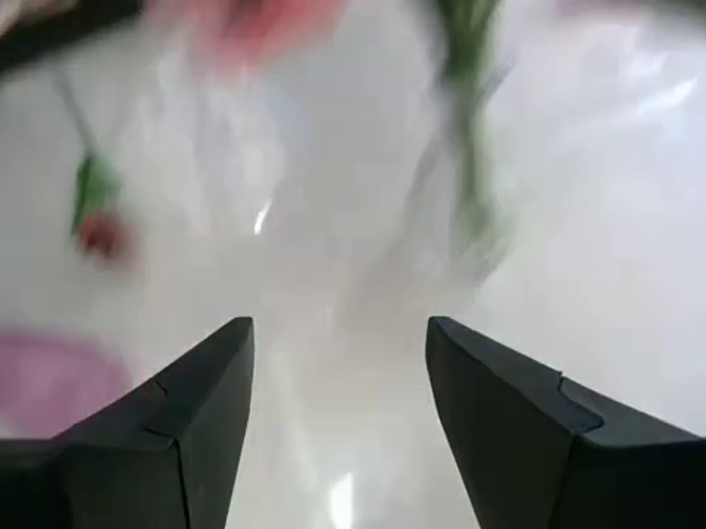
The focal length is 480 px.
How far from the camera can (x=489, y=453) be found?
8.3cm

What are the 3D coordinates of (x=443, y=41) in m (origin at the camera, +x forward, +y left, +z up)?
(0.194, -0.036, 0.089)

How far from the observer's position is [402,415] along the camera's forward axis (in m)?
0.287

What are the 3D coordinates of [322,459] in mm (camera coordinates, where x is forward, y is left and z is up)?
(281, 18, -114)

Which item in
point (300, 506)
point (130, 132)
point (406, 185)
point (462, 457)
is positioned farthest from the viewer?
point (130, 132)

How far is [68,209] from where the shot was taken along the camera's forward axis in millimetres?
416

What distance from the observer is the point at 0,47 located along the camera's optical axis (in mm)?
549

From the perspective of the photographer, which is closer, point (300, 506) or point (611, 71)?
point (300, 506)

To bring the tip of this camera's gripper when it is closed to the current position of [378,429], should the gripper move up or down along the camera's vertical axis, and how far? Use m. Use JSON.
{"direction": "down", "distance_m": 0.079}

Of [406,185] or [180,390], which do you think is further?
[406,185]

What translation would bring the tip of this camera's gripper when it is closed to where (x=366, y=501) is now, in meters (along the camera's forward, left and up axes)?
(0.157, -0.007, -0.113)

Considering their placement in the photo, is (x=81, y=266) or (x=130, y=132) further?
(x=130, y=132)

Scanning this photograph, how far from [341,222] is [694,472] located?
318 mm

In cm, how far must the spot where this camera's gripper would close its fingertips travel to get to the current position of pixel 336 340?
20.8

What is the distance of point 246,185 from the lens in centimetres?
39.1

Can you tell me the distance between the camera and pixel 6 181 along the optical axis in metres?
0.451

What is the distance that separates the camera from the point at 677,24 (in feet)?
1.308

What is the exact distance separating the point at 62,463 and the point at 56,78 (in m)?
0.633

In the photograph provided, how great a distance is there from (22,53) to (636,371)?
2.246 ft

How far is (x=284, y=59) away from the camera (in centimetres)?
46.4

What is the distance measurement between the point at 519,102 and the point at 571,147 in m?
0.058

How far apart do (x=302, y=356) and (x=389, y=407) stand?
0.211 feet

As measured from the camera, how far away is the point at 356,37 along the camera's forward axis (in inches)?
18.13

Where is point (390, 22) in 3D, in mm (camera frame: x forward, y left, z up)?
(461, -35, 231)

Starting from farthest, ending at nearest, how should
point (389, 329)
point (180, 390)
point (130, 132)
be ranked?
1. point (130, 132)
2. point (389, 329)
3. point (180, 390)

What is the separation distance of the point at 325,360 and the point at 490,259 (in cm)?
12.7

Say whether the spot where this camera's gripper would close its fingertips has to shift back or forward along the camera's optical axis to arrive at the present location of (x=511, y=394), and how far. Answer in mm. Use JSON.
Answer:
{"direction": "back", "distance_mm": 34}
